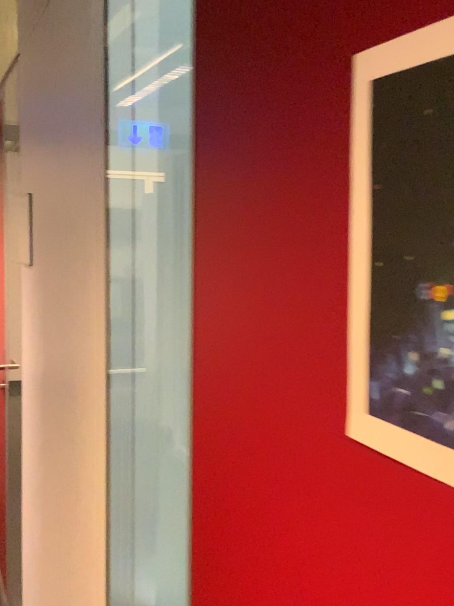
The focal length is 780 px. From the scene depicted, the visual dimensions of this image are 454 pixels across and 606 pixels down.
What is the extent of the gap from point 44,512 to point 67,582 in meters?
0.18

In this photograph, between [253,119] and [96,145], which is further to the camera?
[96,145]

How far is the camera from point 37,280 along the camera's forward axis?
182cm

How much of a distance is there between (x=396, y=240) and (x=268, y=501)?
1.04 feet

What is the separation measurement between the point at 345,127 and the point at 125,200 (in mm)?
806

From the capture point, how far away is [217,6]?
32.1 inches

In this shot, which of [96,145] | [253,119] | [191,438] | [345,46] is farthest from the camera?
[96,145]

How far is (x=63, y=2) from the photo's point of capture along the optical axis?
69.7 inches

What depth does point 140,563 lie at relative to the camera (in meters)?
1.37

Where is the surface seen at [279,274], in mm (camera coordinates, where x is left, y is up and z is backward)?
(-47, 26, -697)

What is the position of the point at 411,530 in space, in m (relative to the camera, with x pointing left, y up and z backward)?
(-0.12, -0.15, -0.52)

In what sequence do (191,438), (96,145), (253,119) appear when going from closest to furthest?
(253,119), (191,438), (96,145)

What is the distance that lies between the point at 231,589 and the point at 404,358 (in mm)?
423

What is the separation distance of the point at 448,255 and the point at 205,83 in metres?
0.46

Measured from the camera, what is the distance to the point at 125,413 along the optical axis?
1357 mm

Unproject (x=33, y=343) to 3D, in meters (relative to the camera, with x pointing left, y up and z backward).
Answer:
(0.47, -0.10, -1.87)

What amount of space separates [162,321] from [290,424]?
69 centimetres

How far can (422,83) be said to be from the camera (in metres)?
0.49

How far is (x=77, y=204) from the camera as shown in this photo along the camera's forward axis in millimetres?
1666

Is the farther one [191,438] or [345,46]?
[191,438]

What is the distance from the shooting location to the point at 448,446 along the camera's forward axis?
1.58 ft

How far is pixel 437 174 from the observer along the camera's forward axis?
0.48 meters
